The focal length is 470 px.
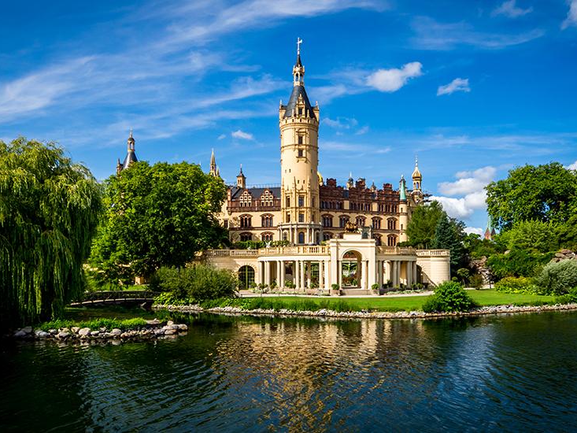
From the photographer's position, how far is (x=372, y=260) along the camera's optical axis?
1847 inches

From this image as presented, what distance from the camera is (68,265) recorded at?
85.1ft

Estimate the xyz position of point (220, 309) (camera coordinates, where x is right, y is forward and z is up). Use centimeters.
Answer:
(-581, 3987, -784)

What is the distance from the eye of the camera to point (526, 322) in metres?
32.6

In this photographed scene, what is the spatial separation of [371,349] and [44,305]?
1832 cm

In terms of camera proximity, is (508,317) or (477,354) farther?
(508,317)

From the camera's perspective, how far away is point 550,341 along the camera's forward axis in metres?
26.1

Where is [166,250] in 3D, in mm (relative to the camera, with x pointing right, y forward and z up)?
(-12157, 46797, -3415)

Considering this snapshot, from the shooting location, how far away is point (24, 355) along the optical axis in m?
22.6

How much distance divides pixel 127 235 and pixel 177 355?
2491cm

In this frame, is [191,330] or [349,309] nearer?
[191,330]

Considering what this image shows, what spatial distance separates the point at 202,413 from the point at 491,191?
7156 cm

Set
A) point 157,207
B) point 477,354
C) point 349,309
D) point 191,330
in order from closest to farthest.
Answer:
point 477,354, point 191,330, point 349,309, point 157,207

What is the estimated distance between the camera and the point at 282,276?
50.7m

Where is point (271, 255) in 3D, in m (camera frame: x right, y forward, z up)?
(-1.83, 51.95, -4.30)

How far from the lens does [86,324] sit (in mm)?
27751

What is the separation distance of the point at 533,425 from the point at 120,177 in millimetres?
50465

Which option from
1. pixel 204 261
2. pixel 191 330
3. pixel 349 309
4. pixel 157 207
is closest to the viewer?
pixel 191 330

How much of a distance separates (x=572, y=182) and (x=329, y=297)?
4642cm

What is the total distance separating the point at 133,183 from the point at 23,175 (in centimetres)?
2674

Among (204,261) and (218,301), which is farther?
(204,261)

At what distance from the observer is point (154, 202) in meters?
46.9

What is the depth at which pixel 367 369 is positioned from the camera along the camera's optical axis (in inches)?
813
